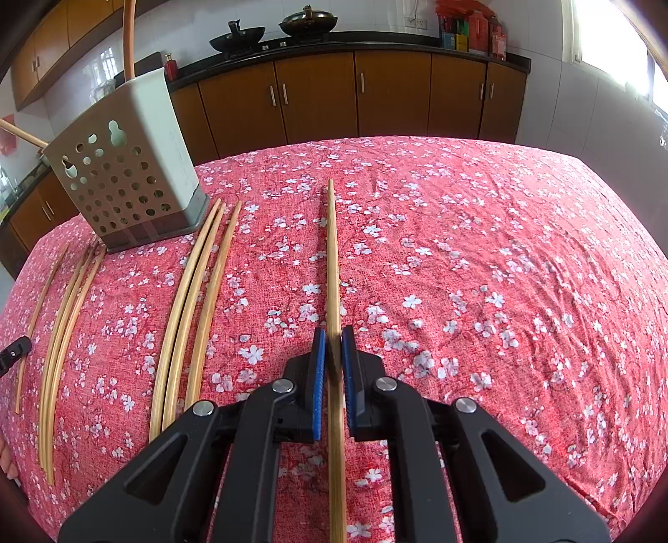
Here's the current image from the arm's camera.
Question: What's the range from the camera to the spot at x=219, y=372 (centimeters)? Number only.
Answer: 12.3

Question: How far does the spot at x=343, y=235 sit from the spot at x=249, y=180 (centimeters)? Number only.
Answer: 13.6

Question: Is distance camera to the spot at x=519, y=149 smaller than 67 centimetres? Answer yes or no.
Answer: yes

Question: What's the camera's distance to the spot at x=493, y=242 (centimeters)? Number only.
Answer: 17.2

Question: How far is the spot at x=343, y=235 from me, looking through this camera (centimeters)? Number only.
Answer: 18.4

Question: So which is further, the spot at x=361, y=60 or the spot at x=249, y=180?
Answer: spot at x=361, y=60

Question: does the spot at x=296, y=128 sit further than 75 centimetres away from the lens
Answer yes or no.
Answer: yes

